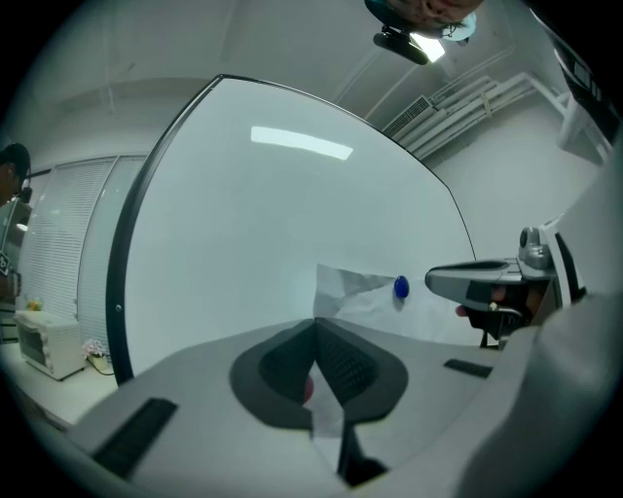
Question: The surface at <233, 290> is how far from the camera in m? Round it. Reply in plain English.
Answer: About 0.10 m from the camera.

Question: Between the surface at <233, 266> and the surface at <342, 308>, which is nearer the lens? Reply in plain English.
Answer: The surface at <233, 266> is closer.

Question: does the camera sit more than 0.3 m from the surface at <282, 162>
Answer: Nope.

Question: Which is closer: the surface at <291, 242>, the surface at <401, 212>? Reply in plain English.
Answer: The surface at <291, 242> is closer.

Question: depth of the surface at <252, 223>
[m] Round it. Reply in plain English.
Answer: Roughly 0.12 m.

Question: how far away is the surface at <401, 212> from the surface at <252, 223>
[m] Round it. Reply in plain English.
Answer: approx 0.25 m

